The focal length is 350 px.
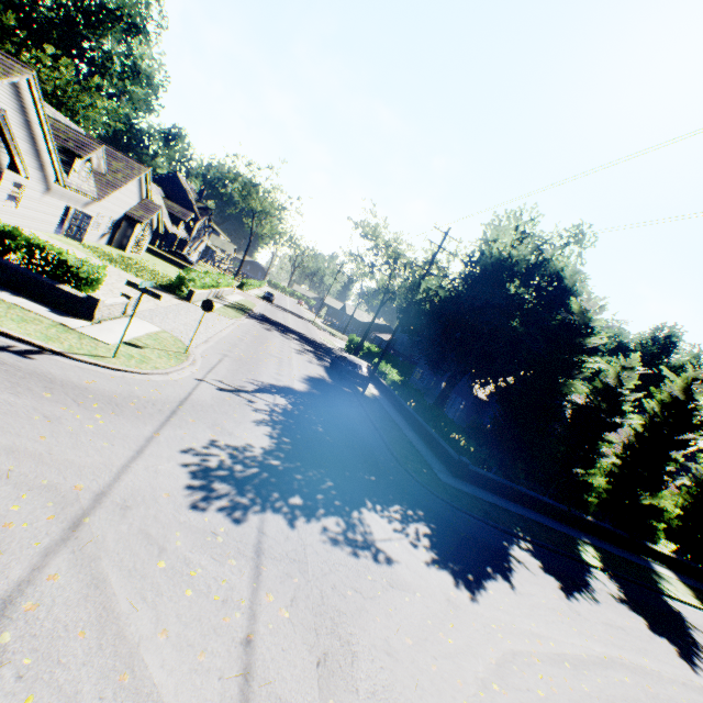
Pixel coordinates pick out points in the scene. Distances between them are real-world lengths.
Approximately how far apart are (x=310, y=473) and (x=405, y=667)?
4.95 metres

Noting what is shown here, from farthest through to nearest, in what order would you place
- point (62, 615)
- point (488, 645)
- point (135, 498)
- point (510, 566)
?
1. point (510, 566)
2. point (488, 645)
3. point (135, 498)
4. point (62, 615)

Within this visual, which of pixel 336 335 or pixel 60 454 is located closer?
pixel 60 454

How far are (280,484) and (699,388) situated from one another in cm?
2349

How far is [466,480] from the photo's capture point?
1611 centimetres

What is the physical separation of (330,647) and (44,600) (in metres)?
3.63

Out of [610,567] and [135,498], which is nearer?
[135,498]

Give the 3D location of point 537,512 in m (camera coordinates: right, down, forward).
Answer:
(9.00, 7.78, 17.00)

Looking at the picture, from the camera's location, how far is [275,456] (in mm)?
9617

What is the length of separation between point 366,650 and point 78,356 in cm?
957

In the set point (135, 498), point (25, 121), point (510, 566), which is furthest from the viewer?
point (25, 121)

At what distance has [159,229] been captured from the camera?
3675 cm

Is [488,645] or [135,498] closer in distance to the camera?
[135,498]

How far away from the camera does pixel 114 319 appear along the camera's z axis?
1355cm

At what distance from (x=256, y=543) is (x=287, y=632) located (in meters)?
1.63

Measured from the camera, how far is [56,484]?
5375mm

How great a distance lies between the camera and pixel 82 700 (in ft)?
10.8

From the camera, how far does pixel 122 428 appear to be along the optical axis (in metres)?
7.47

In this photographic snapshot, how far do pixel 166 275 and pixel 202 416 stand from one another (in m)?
26.8

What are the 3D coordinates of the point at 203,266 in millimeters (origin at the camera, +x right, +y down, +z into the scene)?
(-27872, -16060, 66312)

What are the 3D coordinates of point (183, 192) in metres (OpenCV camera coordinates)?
(-24.57, -23.28, 51.56)

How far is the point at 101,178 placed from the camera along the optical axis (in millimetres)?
27984

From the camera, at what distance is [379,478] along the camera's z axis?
38.4 feet
